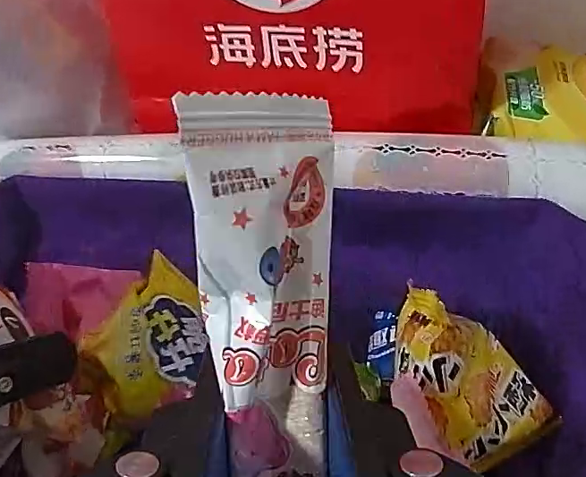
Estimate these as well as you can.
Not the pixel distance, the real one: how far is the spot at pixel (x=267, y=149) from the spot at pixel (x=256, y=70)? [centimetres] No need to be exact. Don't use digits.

twenty-five centimetres

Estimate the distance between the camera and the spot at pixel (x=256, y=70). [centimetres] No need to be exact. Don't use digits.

thirty-two centimetres

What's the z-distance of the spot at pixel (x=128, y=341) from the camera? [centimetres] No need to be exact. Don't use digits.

nineteen centimetres

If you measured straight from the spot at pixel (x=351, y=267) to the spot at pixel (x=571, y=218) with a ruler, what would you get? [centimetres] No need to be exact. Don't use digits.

twelve centimetres

